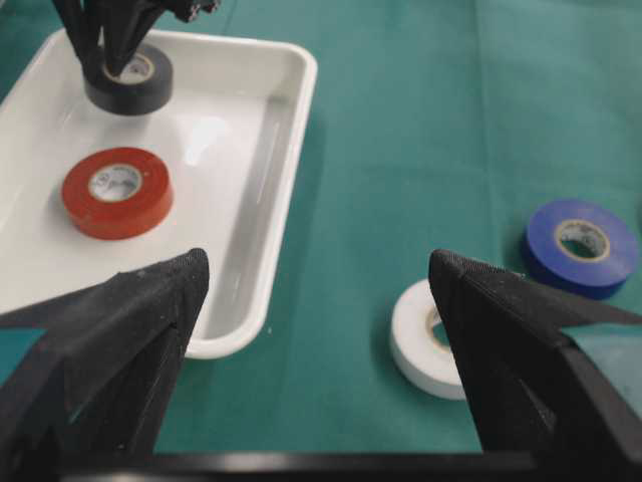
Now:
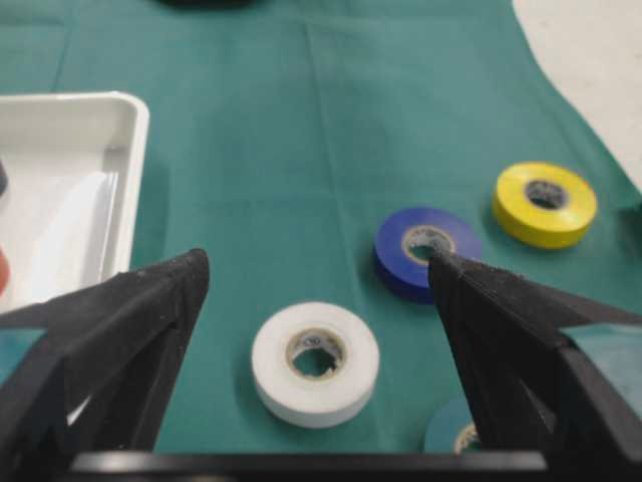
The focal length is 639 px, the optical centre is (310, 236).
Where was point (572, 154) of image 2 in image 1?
out of view
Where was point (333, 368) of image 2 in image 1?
hidden
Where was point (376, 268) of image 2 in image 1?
[522, 254]
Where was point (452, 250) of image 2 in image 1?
[607, 250]
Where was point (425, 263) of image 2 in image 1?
[575, 257]
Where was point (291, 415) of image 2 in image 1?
[425, 381]
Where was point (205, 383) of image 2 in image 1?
[343, 335]
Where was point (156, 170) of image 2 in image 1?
[315, 124]
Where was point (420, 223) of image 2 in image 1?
[576, 217]
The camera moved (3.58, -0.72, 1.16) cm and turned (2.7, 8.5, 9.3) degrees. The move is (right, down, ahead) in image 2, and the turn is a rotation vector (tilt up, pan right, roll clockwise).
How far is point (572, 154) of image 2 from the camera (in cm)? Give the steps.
Match in image 1: out of view, so can't triangulate
Depth by eye ≈ 54.1 cm
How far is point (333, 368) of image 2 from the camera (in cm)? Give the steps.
Match in image 1: hidden, so can't triangulate
Depth by eye ≈ 38.8 cm
